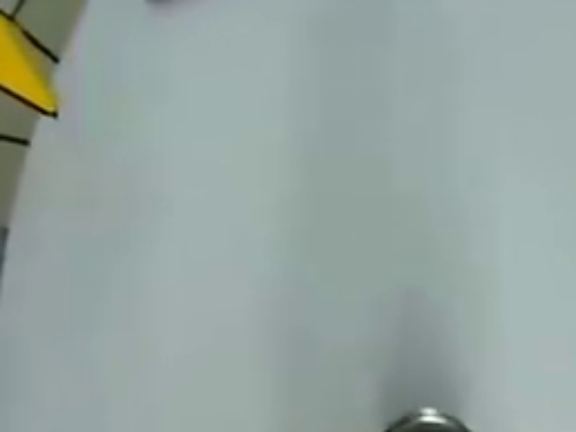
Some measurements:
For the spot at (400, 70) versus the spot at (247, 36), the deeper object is the spot at (247, 36).
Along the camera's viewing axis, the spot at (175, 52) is 28.8 cm out.
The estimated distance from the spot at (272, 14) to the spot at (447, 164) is 15.0 cm.
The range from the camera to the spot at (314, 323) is 20.0 cm.
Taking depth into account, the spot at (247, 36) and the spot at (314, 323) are 17.7 cm apart.
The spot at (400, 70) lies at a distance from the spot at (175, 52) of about 14.2 cm.
